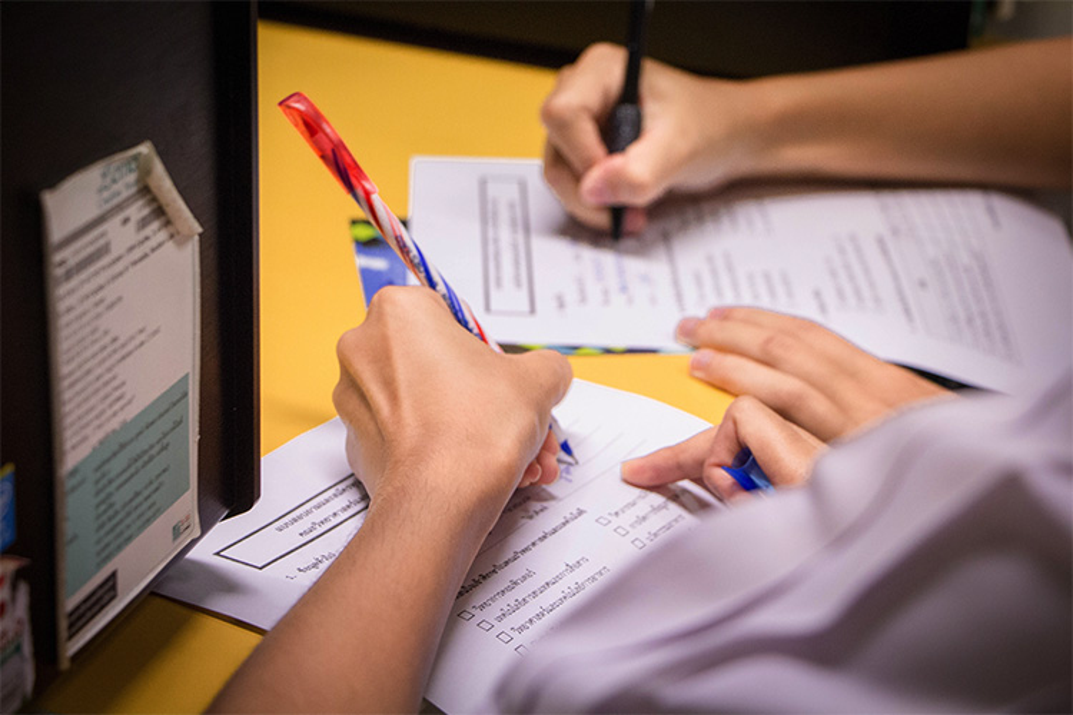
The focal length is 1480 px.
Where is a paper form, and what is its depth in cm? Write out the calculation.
Position in the image: (510, 561)
Endpoints: (158, 587), (720, 505)
Apparent span = √((720 - 158)² + (587 - 505)²) = 568 px
Real span ≈ 18.1 cm
Distance = focal length × real span / apparent span = 1480 × 18.1 / 568 = 47.2 cm
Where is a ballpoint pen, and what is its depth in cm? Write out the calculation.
Position in the image: (385, 218)
Endpoints: (288, 97), (577, 461)
Apparent span = √((577 - 288)² + (461 - 97)²) = 465 px
Real span ≈ 14.9 cm
Distance = focal length × real span / apparent span = 1480 × 14.9 / 465 = 47.4 cm
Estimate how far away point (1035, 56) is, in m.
0.708
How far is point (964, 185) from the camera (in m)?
0.713
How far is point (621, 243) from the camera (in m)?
0.652
